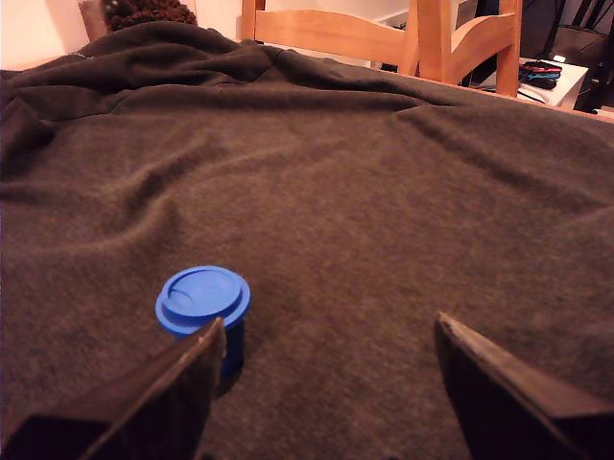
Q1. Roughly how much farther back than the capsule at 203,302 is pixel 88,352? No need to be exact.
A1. 3cm

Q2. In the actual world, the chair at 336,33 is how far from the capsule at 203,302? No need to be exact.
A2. 52cm

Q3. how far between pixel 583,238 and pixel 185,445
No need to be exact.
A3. 25cm

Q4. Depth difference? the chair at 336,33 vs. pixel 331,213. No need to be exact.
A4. 30cm

